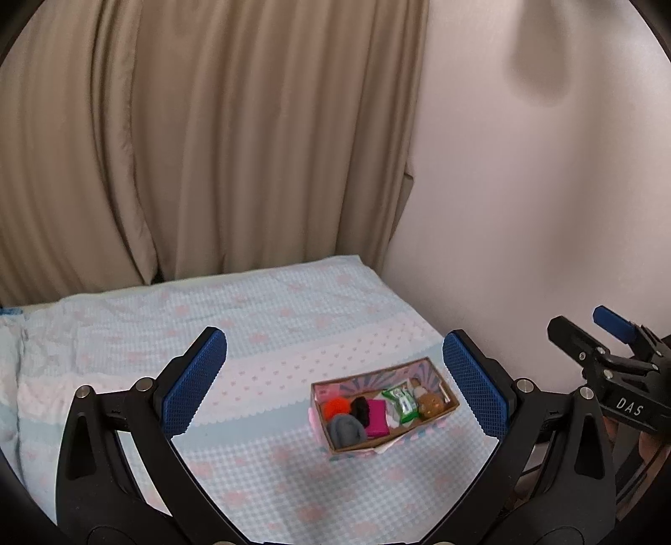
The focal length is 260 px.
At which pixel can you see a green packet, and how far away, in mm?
(401, 403), 552 mm

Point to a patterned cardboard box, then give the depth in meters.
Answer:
[361, 447], 0.439 meters

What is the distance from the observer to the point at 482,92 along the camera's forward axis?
604 mm

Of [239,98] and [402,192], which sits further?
[402,192]

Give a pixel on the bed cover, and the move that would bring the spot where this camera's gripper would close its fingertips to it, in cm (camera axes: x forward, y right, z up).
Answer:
[252,319], offset (67.8, -27.1, -16.3)

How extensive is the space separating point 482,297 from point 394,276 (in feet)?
1.672

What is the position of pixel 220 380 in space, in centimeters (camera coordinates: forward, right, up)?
(60.2, -31.2, -33.2)

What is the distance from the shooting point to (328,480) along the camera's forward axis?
41.6 centimetres

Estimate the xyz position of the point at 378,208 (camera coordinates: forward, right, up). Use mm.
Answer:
(1167, 201, 235)

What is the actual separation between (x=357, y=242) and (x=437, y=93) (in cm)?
77.1

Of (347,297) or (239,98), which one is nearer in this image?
(239,98)

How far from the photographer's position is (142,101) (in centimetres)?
51.0

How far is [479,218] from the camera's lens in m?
0.765

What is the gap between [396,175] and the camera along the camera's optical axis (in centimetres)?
104.2

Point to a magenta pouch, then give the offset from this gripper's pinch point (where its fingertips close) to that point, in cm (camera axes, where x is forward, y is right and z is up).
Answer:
(376,417), offset (39.3, 10.0, -34.0)

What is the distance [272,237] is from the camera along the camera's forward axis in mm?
1025

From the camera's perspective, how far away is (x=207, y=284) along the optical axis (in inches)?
33.80

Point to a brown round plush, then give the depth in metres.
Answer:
(431, 405), 0.543 metres

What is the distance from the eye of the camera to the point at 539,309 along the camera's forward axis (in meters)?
0.590

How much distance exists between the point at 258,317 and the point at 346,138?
70.9 centimetres

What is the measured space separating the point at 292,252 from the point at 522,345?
965mm

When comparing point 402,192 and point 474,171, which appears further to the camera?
point 402,192

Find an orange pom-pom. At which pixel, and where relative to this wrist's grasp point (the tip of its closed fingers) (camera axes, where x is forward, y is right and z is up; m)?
(334, 407), offset (0.399, 0.001, -0.308)
